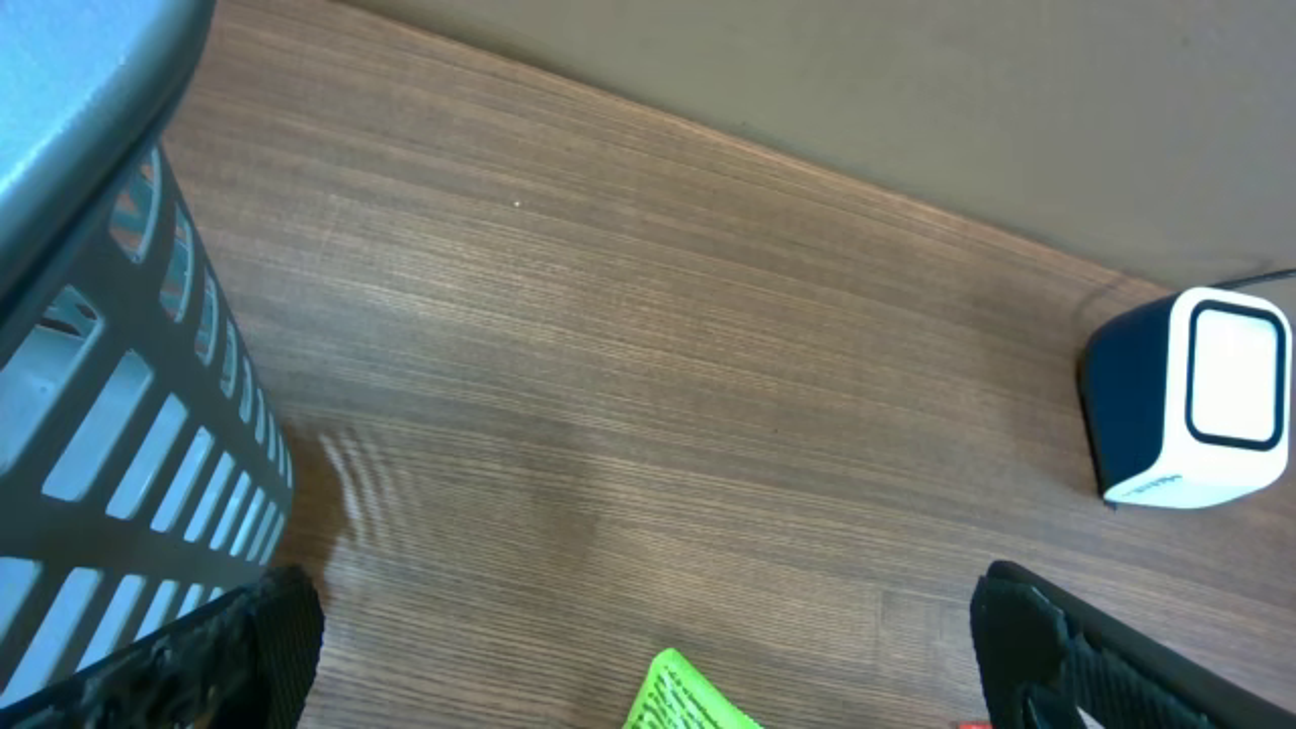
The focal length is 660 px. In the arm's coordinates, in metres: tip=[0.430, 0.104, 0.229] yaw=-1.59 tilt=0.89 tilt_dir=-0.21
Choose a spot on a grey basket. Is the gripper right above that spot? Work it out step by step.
Grey basket: at (146, 464)
Going straight down, the gripper lands at: (532, 636)
Gap right in the image: about -0.104 m
Gap up in the image: about 0.032 m
Image right, in the arm's axes = (cos(yaw), sin(yaw)) = (cos(-1.59), sin(-1.59)) = (-0.019, -1.000)
Image up, in the arm's axes = (-sin(yaw), cos(yaw)) = (1.000, -0.019)
Move = gap right * image right + gap up * image up = -0.104 * (-0.019, -1.000) + 0.032 * (1.000, -0.019) = (0.034, 0.103) m
New position = tip + move = (0.430, 0.104) + (0.034, 0.103) = (0.464, 0.207) m
Distance to move = sqrt(0.034^2 + 0.103^2) = 0.108 m
Lined up (within 0.02 m)? 0.108 >= 0.02, so no
